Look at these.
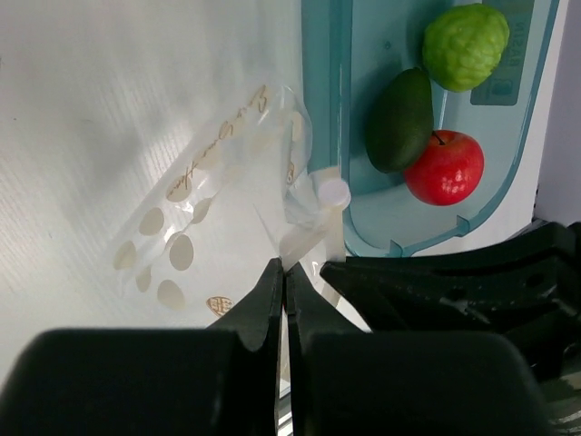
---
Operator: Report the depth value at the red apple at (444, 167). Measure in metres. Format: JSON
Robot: {"estimate_m": 0.346}
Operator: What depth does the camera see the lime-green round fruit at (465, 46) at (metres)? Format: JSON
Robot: {"estimate_m": 0.307}
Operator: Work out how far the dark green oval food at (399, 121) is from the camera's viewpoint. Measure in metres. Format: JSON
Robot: {"estimate_m": 0.315}
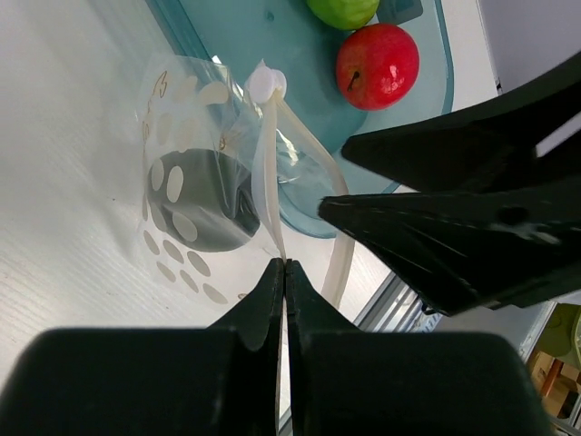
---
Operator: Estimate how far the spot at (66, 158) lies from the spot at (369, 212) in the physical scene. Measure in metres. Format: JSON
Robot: {"estimate_m": 0.222}
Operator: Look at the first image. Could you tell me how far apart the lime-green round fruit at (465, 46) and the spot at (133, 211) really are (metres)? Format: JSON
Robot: {"estimate_m": 0.311}
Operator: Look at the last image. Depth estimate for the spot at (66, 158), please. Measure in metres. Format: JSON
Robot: {"estimate_m": 0.251}
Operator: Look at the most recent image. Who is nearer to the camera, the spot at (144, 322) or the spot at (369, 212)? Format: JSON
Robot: {"estimate": "spot at (369, 212)"}
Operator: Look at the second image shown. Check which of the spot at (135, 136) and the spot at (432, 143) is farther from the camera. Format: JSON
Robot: {"estimate": "spot at (135, 136)"}
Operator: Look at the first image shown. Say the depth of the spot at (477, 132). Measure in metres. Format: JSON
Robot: {"estimate_m": 0.400}
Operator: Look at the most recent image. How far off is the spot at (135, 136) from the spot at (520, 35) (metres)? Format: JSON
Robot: {"estimate_m": 0.618}
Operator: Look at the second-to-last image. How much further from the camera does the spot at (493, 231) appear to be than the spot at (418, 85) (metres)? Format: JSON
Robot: {"estimate_m": 0.255}
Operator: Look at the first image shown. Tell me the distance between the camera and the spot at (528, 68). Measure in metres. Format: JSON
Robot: {"estimate_m": 0.342}
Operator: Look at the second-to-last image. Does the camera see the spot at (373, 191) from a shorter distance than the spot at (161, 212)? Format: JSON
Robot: {"estimate": false}
